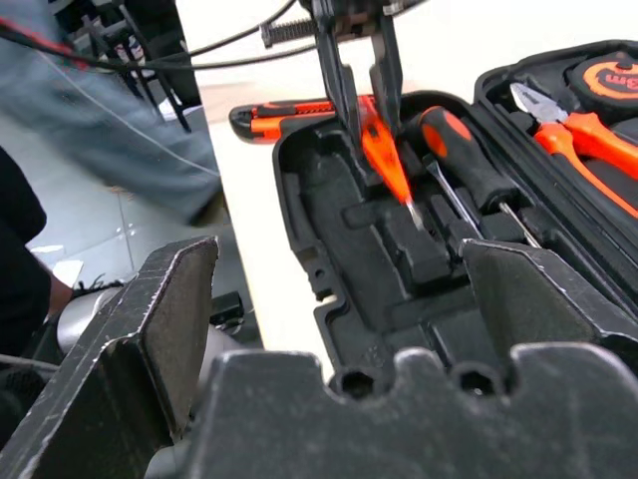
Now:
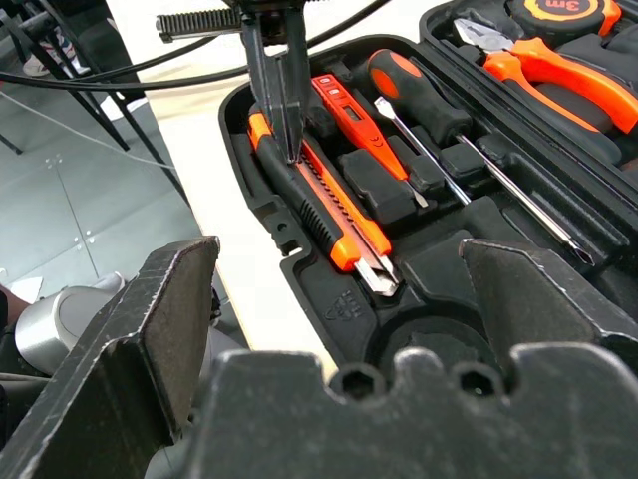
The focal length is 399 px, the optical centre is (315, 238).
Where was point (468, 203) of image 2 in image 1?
hidden
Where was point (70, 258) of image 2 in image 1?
[110, 247]
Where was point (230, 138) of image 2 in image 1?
[281, 175]
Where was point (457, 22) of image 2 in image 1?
[513, 86]
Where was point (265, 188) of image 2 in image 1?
[309, 231]
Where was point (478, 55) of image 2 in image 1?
[530, 123]
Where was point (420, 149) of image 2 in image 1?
[461, 212]
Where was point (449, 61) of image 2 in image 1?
[500, 126]
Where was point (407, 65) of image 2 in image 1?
[458, 125]
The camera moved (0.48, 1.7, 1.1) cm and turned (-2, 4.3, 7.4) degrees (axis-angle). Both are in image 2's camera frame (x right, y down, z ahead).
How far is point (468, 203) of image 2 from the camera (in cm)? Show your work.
Match in image 1: hidden, so can't triangulate
Depth by eye: about 19.3 cm
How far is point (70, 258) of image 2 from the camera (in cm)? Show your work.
Match in image 1: (110, 247)
Lens distortion: small
With the camera's turn undone = (110, 247) rotated by (2, -4.3, -7.4) degrees = (73, 263)
Parallax in y = 263 - 258 = 5 px, too small to triangulate
Depth by eye: about 121.7 cm
